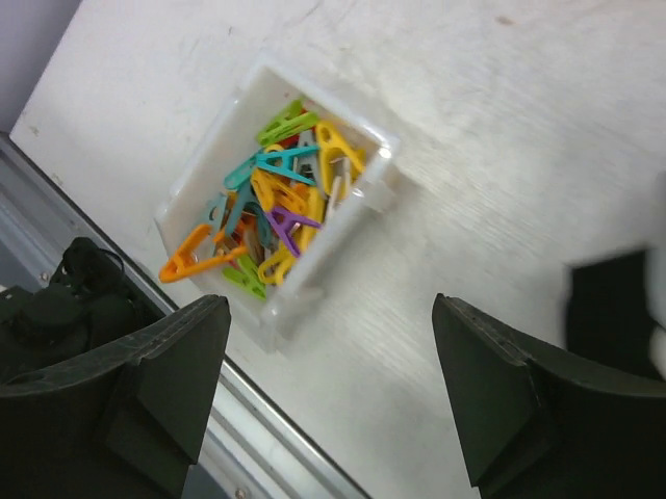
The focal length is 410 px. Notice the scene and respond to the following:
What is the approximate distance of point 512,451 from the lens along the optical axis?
0.09 m

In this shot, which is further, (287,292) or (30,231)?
(30,231)

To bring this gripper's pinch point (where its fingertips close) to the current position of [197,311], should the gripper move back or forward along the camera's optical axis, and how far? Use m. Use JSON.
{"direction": "back", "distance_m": 0.024}

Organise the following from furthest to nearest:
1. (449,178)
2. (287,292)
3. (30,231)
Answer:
(30,231) > (449,178) > (287,292)

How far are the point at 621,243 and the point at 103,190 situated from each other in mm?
450

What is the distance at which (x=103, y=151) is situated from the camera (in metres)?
0.42

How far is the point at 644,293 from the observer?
0.578ft

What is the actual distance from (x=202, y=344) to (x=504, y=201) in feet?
0.79

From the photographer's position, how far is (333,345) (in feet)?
1.07

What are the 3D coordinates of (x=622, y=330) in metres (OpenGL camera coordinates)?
(0.128, -0.036, -0.178)

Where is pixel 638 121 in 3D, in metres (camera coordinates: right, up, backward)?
(0.202, 0.084, -0.266)

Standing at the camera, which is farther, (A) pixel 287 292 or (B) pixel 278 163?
(B) pixel 278 163

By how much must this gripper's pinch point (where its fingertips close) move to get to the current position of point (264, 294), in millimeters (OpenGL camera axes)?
(-49, -18, -171)

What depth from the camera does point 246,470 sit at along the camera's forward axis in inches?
13.69

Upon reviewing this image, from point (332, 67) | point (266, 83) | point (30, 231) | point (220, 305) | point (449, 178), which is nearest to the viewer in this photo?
point (220, 305)

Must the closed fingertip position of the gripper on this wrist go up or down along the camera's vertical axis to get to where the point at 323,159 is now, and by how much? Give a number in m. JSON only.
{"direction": "up", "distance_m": 0.084}

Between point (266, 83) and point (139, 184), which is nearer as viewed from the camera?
point (266, 83)

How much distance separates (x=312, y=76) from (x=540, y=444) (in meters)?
0.33

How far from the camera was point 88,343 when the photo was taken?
1.005 ft

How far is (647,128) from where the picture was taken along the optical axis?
0.867ft

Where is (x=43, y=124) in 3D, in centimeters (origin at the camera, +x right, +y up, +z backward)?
(-31.7, 13.7, -44.6)

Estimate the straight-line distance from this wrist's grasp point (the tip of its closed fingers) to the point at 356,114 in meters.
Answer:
0.14

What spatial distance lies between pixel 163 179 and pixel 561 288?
0.35 m

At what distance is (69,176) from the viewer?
429 millimetres

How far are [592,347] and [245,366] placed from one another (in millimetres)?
261

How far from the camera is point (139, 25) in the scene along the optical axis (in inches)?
16.01
